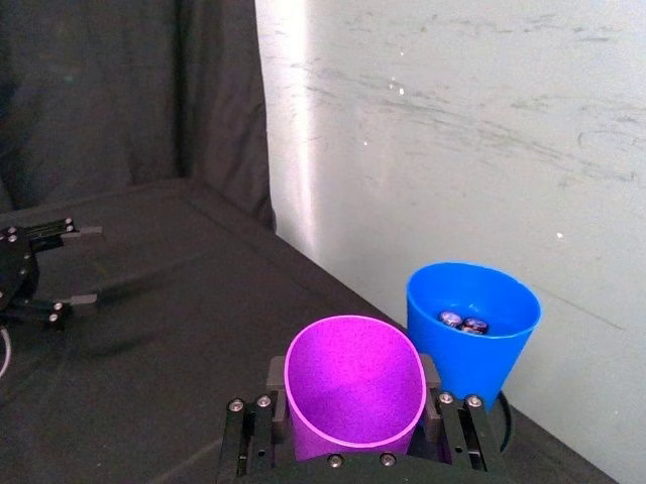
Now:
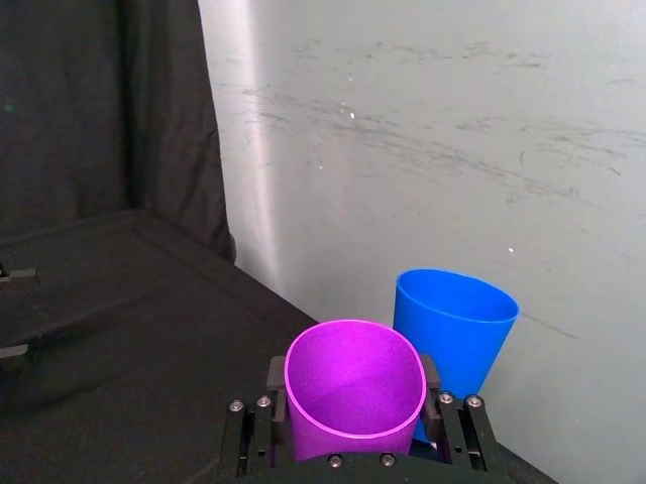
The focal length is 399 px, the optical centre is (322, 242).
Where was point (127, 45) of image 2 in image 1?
[182, 16]
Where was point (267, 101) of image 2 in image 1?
[315, 75]
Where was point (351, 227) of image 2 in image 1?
[393, 205]
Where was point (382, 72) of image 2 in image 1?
[435, 46]
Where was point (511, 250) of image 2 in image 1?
[559, 235]
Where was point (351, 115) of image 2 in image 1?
[400, 91]
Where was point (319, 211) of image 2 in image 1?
[361, 187]
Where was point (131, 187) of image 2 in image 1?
[181, 156]
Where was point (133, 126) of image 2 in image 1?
[185, 97]
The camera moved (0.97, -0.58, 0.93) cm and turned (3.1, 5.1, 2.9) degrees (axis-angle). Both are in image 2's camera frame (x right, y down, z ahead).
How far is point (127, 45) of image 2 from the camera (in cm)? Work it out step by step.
In image 1: (182, 16)
Lens distortion: small
With the camera's turn undone = (182, 16) rotated by (-3.1, -5.1, -2.9) degrees = (134, 44)
Shift in x = 134 - 127 = 7 px, too small to triangulate
Depth by eye ≈ 72.7 cm
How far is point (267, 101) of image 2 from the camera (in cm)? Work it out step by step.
In image 1: (315, 75)
Lens distortion: small
With the camera's turn undone = (315, 75) rotated by (-3.1, -5.1, -2.9) degrees = (272, 100)
Shift in x = 272 - 267 = 5 px, too small to triangulate
Depth by eye ≈ 88.4 cm
